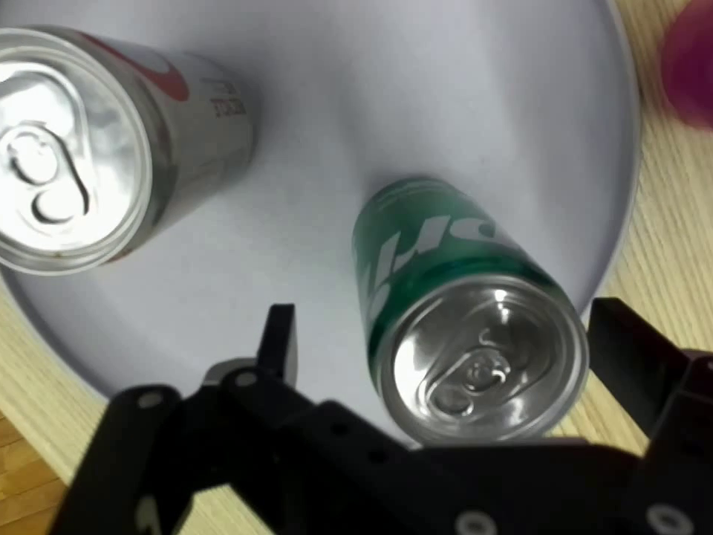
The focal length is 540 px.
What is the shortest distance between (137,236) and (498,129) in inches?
5.94

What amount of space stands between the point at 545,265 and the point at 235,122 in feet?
0.467

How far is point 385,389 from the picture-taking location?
13.8 centimetres

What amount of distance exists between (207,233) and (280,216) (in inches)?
1.28

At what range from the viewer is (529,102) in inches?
8.55

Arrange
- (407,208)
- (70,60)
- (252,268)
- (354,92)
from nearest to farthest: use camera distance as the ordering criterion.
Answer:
(70,60) < (407,208) < (354,92) < (252,268)

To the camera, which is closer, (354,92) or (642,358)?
(642,358)

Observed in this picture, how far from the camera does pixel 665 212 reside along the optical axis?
23.6 centimetres

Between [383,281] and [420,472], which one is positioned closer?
[420,472]

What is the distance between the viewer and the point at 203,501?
27.9 cm

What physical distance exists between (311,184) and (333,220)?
0.058 feet

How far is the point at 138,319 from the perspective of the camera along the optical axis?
0.796ft

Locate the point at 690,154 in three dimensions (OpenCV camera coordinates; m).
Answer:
(0.137, -0.046, 0.228)

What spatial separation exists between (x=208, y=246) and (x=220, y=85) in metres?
0.073

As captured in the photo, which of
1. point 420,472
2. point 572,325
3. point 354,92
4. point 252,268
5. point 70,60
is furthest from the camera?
point 252,268

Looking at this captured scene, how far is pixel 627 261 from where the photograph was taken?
0.797 feet

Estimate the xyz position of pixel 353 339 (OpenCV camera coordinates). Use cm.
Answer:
(-0.2, 3.3, 24.9)

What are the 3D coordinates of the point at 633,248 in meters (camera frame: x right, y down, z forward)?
(0.120, -0.008, 0.241)

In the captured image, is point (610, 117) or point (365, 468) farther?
point (610, 117)

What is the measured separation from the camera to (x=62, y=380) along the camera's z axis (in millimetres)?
257

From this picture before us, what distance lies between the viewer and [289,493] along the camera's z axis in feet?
0.324

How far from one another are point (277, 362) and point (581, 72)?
0.166 metres

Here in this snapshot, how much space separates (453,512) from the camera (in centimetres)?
7.3
